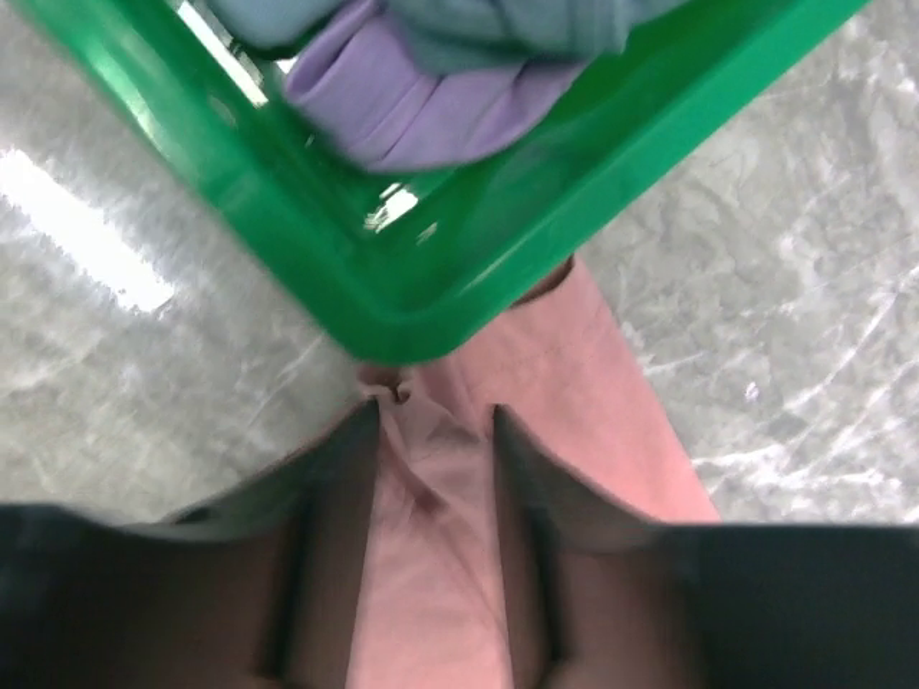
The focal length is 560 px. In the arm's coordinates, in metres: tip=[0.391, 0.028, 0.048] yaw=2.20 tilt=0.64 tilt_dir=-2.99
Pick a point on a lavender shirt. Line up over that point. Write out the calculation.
Lavender shirt: pixel (417, 108)
Going straight down, the gripper lands at: (406, 373)
Gap right in the image ≈ 0.000 m
Gap up in the image ≈ 0.077 m
Image right, in the arm's axes = (cos(yaw), sin(yaw)) = (cos(2.20), sin(2.20)) = (-0.589, 0.808)
Image up, in the arm's axes = (-sin(yaw), cos(yaw)) = (-0.808, -0.589)
Move = gap right × image right + gap up × image up = 0.000 × (-0.589, 0.808) + 0.077 × (-0.808, -0.589) = (-0.062, -0.045) m
Goal = tip + move = (0.391, 0.028) + (-0.062, -0.045) = (0.329, -0.017) m
Length of the move = √((-0.062)² + (-0.045)²) = 0.077 m
Lined up to begin with (within 0.02 m)? 0.077 ≥ 0.02, so no
